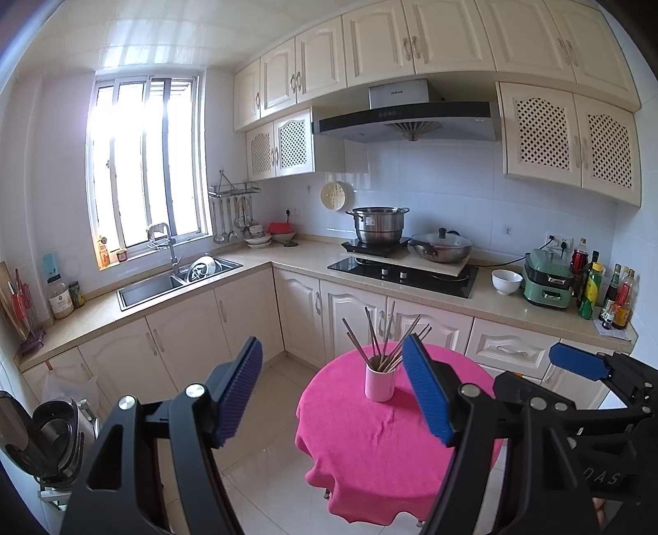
1. So how far is the sink @ column 165, row 284 from the steel pot @ column 378, row 224? Tell me briefly.
Roughly 1.33m in a straight line.
2. Now determine: the pink tablecloth @ column 362, row 445 or the pale pink cup @ column 381, row 383, which is farther from the camera? Answer in a sentence.
The pale pink cup is further away.
3. Has the steel pot @ column 378, row 224 got more than 2m of space between it and the camera? (yes/no)
no
